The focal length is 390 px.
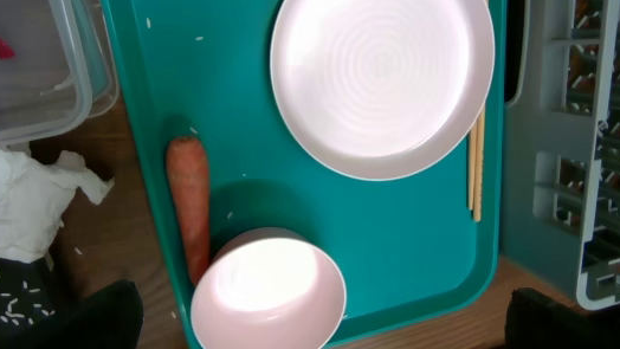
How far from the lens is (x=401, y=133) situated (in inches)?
12.84

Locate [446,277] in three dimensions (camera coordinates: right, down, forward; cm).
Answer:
(14.0, 10.6, 39.1)

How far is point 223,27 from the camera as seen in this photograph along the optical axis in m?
0.278

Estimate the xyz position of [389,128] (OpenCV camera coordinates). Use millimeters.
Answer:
(68, -39, 323)

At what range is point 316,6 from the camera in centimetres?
28.2

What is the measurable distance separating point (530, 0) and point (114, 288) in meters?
0.331

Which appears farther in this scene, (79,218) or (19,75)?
(79,218)

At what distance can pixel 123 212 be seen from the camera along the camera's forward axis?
0.999 ft

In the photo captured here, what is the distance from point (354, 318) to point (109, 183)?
252 mm

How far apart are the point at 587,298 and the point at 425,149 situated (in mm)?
180

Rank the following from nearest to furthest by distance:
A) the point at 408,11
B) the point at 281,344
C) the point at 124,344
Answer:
the point at 124,344 → the point at 408,11 → the point at 281,344

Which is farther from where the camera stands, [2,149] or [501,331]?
[501,331]

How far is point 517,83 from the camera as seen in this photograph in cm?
31.4

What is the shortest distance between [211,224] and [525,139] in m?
0.274

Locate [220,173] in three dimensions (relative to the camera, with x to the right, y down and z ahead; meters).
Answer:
(-0.071, -0.001, 0.308)

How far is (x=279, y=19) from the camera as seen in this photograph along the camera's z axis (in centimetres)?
27.4

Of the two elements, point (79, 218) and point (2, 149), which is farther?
point (79, 218)

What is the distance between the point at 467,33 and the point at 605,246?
10.37 inches

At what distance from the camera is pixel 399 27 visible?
300 millimetres

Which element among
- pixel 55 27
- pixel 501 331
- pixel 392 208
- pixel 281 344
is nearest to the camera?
pixel 55 27

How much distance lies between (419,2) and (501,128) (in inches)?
5.29

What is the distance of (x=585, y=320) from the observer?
0.236 feet

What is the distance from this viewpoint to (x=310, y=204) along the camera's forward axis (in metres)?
0.334
